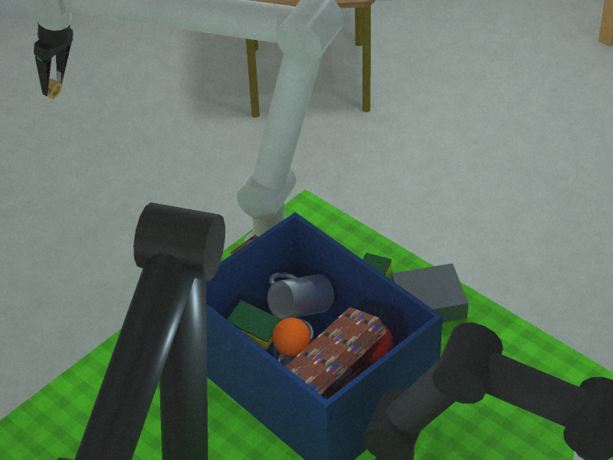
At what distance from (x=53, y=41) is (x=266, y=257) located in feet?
2.04

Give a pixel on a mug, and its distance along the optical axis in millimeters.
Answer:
(299, 295), 2542 millimeters

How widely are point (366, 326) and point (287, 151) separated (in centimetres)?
41.4

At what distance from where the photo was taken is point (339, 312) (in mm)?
2697

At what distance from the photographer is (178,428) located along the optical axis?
7.006 feet

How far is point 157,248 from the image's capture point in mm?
1946

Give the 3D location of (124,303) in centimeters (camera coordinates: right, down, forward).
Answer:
(-53.8, 21.9, 387.1)

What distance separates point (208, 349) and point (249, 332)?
3.74 inches

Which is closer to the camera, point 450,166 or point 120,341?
point 120,341

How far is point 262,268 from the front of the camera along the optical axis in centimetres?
264.2

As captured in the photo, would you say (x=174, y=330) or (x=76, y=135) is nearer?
(x=174, y=330)

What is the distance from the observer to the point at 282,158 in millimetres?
2610

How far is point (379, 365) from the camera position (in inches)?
92.44

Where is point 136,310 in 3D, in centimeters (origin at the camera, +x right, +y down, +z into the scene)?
(-25.0, 11.9, 193.0)

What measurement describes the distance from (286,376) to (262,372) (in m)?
0.09

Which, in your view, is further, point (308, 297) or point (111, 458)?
point (308, 297)

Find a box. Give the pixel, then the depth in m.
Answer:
(436,290), 2.713 m

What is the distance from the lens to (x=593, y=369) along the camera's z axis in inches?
102.73

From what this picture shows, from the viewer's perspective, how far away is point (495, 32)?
188.42 inches
